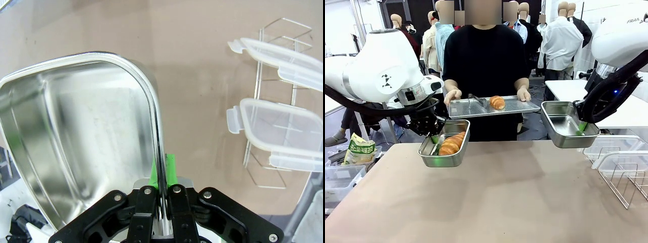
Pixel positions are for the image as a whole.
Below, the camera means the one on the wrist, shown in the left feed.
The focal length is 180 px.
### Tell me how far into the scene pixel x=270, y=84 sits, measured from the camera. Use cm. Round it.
I'd say 33 cm.

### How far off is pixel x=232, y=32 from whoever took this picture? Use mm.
Looks like 327 mm.

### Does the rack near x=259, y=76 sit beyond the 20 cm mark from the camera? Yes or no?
yes

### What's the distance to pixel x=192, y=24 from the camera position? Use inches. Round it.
It's roughly 13 in from the lens.

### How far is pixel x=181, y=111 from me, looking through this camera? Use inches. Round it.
Roughly 15 in.

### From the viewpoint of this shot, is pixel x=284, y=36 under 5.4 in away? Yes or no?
no

